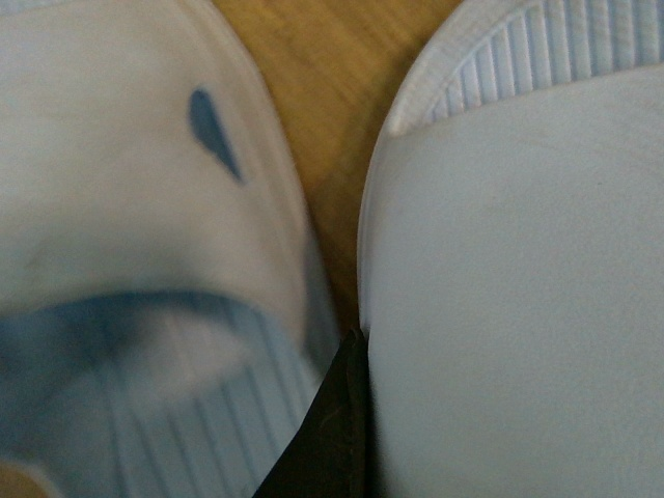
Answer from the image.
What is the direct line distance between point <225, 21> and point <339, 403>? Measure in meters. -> Approximately 0.102 m
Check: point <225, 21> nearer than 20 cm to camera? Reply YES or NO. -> YES
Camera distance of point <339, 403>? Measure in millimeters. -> Approximately 71 mm
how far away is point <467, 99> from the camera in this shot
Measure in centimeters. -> Approximately 9.1 cm
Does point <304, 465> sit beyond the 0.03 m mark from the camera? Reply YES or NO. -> YES
